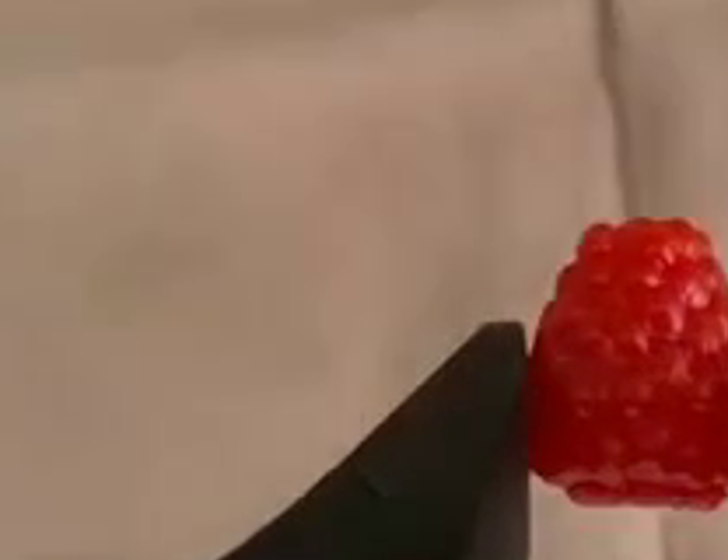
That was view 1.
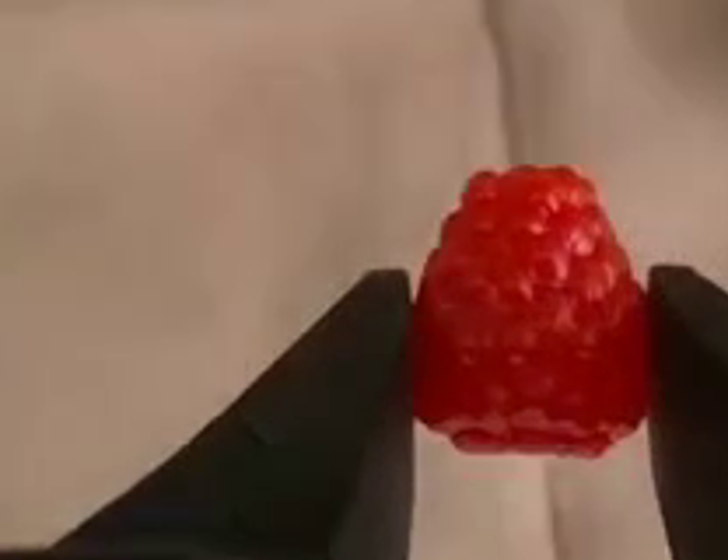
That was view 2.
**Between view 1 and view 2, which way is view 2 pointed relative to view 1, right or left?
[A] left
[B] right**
B

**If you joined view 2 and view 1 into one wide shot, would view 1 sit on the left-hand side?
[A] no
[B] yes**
B

